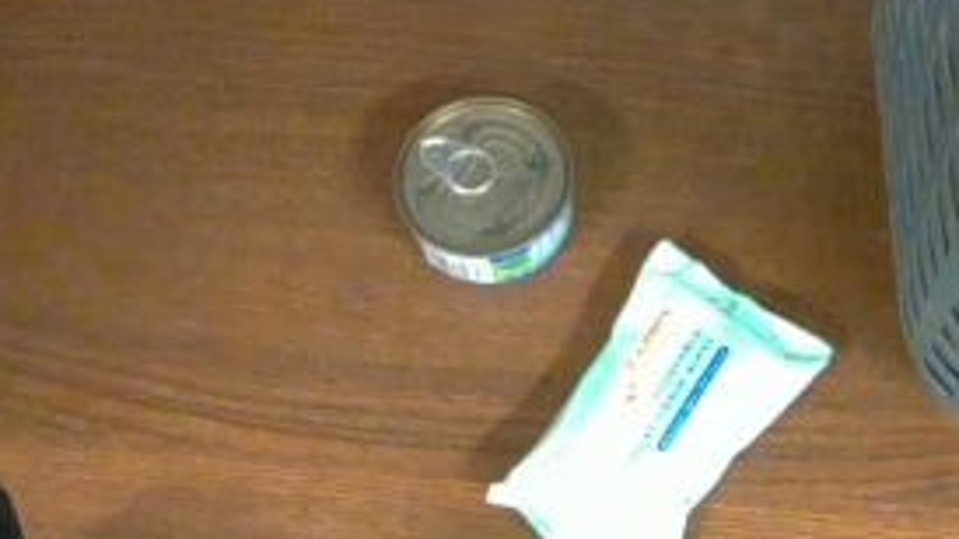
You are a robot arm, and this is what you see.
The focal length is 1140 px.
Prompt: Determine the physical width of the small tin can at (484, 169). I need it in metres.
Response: 0.074 metres.

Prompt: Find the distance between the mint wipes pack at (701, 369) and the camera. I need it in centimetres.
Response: 44.9 centimetres.

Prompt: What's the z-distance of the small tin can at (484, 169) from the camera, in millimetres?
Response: 485 millimetres.

